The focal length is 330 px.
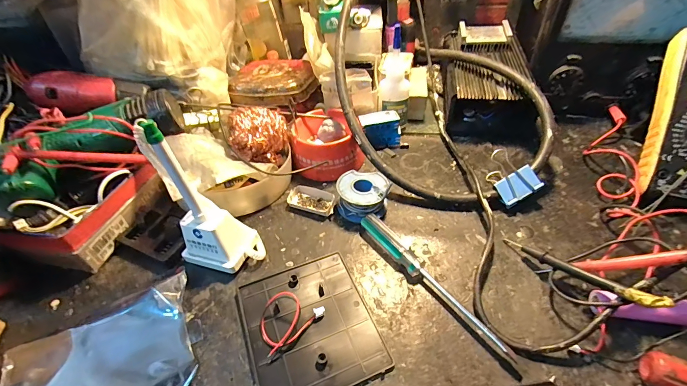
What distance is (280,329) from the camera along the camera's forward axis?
25.4 centimetres

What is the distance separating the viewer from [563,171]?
0.374m

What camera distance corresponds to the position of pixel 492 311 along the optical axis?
26.2 centimetres

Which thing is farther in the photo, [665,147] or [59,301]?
[665,147]

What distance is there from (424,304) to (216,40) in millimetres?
388

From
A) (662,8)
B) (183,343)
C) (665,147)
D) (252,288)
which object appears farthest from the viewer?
(662,8)

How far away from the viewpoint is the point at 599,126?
16.88 inches

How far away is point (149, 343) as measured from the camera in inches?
9.53

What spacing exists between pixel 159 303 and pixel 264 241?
101 millimetres

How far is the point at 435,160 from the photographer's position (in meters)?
0.402

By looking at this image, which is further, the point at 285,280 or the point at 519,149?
the point at 519,149

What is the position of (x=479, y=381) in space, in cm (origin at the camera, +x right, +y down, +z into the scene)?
(9.4, 13.1, 22.9)

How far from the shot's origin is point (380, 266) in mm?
295

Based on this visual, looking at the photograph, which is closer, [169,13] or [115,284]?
[115,284]

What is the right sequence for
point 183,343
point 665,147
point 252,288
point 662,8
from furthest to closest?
point 662,8
point 665,147
point 252,288
point 183,343

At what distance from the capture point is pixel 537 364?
0.234 metres

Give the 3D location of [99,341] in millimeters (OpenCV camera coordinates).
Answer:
(-176, 108, 238)

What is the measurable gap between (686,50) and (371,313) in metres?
0.389

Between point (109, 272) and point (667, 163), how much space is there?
1.761 feet

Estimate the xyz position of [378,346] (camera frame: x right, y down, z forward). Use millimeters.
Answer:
(26, 113, 243)

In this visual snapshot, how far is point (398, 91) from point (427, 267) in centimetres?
22.3

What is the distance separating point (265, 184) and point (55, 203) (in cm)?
19.7

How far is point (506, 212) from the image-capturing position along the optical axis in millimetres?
334
